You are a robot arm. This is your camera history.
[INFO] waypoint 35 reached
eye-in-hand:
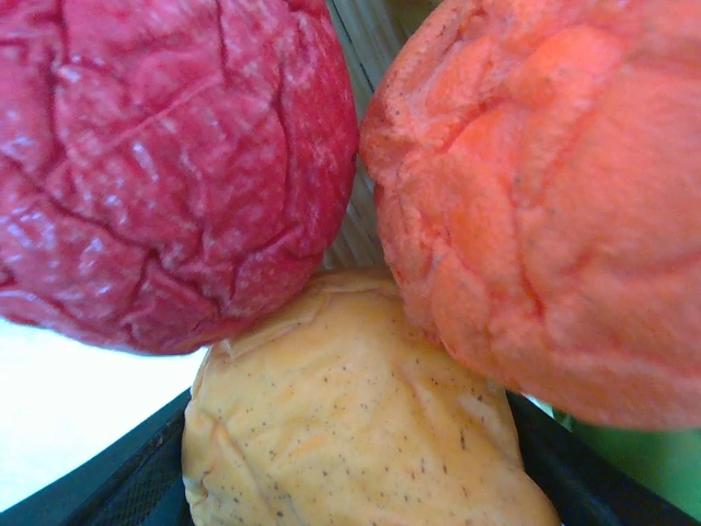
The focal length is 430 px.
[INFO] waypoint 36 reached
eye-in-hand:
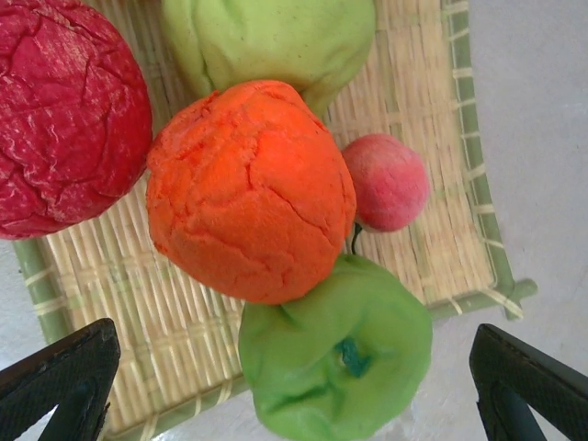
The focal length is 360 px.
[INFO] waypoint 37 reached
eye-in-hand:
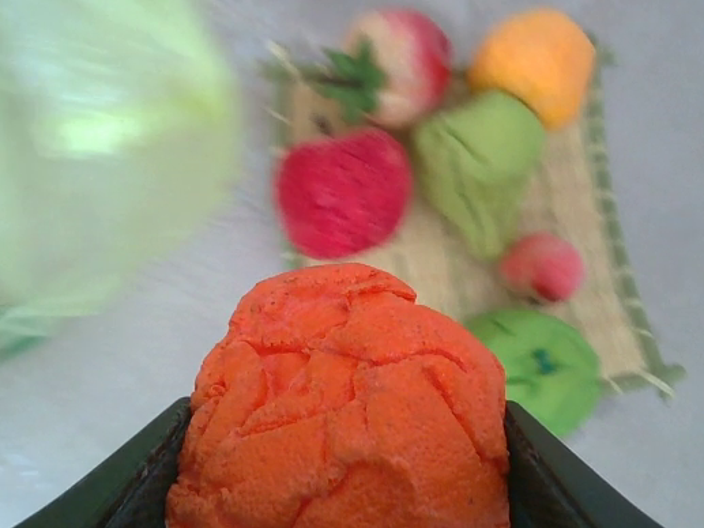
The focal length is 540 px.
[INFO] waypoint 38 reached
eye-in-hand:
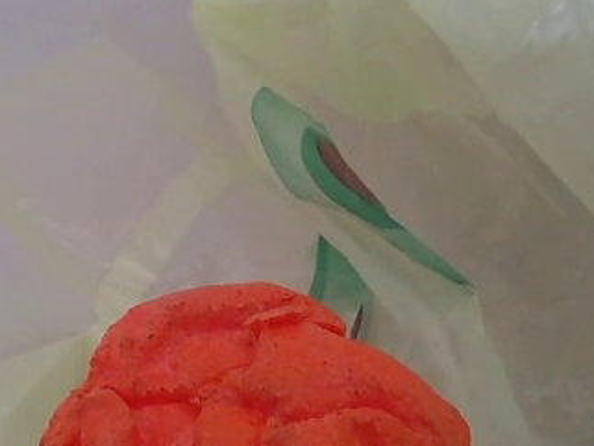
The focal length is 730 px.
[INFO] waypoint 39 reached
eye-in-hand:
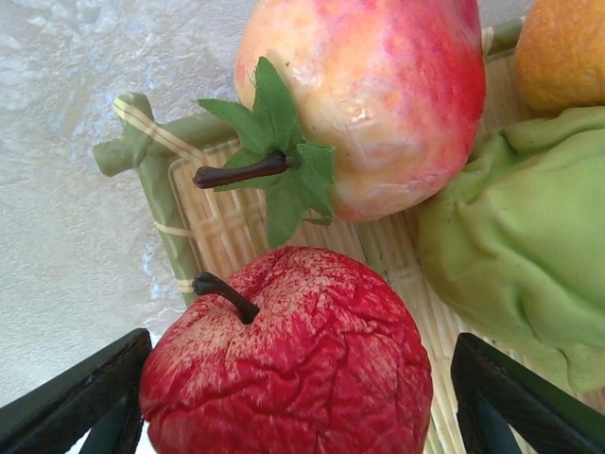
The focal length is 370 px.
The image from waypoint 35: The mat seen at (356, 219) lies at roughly 10.7 centimeters from the camera.
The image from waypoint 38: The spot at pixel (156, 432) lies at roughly 8.3 centimeters from the camera.
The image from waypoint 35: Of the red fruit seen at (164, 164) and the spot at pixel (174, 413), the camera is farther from the spot at pixel (174, 413).
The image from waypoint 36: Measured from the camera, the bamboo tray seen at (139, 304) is 14.7 centimeters away.
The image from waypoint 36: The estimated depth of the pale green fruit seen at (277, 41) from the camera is 10.0 centimeters.
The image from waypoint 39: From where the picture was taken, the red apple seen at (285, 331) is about 7.0 centimeters away.
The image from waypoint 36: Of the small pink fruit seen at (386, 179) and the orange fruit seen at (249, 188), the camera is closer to the orange fruit.
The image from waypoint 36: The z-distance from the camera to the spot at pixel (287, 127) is 8.4 centimeters.
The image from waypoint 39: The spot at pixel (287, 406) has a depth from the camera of 6.3 centimeters.
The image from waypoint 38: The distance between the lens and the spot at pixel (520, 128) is 17.6 centimeters.
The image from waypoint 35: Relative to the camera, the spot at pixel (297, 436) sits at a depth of 6.2 centimeters.
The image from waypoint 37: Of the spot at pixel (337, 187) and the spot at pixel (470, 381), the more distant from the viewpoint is the spot at pixel (337, 187).
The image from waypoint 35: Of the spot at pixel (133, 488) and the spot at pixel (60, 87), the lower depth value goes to the spot at pixel (60, 87).
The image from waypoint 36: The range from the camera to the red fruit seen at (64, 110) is 8.2 centimeters.
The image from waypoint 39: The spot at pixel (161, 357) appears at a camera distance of 7.6 centimeters.
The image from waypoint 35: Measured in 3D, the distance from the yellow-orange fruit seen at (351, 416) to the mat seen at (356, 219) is 5.5 centimeters.
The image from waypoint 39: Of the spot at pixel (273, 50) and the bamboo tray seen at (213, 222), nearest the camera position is the spot at pixel (273, 50).
